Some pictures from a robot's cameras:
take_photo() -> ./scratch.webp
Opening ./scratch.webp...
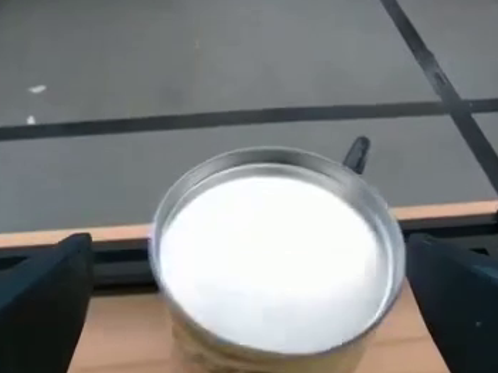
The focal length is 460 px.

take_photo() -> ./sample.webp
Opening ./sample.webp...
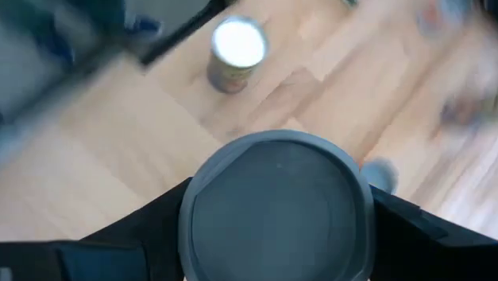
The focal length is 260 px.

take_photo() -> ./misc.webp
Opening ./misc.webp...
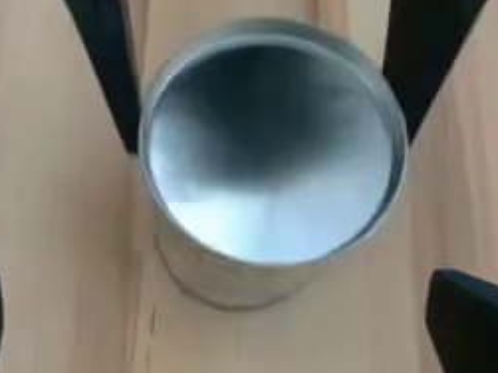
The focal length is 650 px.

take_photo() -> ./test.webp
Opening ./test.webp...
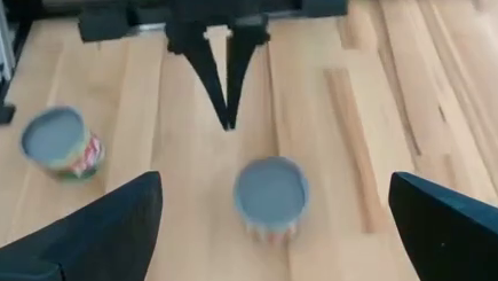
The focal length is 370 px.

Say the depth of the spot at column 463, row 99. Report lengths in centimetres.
42.2 centimetres
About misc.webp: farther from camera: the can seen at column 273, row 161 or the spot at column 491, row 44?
the spot at column 491, row 44
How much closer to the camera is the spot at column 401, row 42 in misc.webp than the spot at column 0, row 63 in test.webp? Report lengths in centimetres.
29.8 centimetres
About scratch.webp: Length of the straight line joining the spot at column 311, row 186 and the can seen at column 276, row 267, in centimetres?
3.0 centimetres
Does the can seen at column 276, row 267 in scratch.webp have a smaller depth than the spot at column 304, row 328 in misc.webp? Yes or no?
yes
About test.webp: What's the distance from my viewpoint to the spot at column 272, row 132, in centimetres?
41.5 centimetres
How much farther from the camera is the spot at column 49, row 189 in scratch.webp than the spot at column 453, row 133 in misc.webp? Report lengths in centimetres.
104.9 centimetres
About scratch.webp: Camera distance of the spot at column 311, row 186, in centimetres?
14.4 centimetres
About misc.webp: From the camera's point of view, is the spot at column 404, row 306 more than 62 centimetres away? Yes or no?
no
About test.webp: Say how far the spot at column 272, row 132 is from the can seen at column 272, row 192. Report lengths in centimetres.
10.4 centimetres
